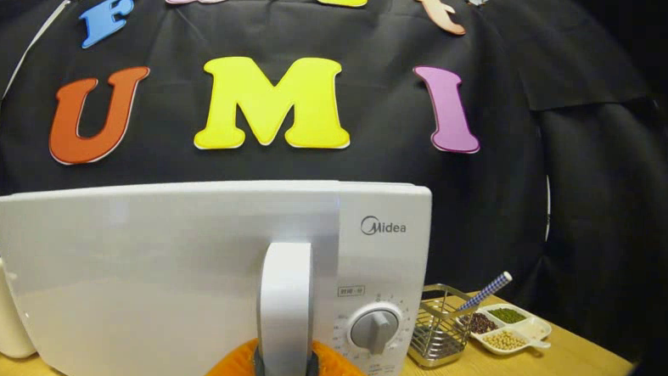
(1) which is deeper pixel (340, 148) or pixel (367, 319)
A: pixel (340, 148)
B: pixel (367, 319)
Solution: A
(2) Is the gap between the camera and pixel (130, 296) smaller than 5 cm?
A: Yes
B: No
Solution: B
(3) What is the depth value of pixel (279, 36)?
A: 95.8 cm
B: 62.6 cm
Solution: B
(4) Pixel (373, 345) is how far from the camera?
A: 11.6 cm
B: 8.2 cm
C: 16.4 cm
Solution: C
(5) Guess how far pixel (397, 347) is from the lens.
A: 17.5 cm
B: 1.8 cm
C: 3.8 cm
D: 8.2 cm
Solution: A
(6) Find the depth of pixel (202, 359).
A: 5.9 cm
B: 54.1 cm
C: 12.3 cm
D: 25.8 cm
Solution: C
